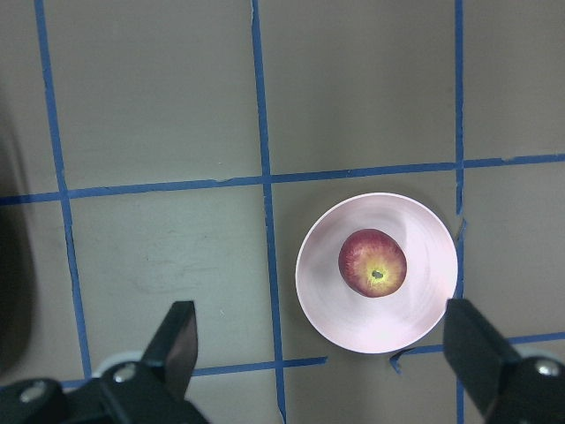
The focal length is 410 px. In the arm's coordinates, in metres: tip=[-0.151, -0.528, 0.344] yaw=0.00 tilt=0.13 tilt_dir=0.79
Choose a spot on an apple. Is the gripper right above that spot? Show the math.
Apple: at (372, 261)
Spot straight below the gripper: (280, 209)
Offset right in the picture: about 0.093 m
Offset up in the picture: about -0.049 m
Picture right, in the arm's axes = (cos(yaw), sin(yaw)) = (cos(0.00), sin(0.00)) = (1.000, 0.000)
Picture up, in the arm's axes = (-sin(yaw), cos(yaw)) = (0.000, 1.000)
Move = offset right * picture right + offset up * picture up = 0.093 * (1.000, 0.000) + (-0.049) * (0.000, 1.000) = (0.093, -0.049) m
Target = tip + move = (-0.151, -0.528) + (0.093, -0.049) = (-0.058, -0.577) m
Distance to move = sqrt(0.093^2 + (-0.049)^2) = 0.105 m
Lined up (within 0.02 m)? 0.105 >= 0.02, so no
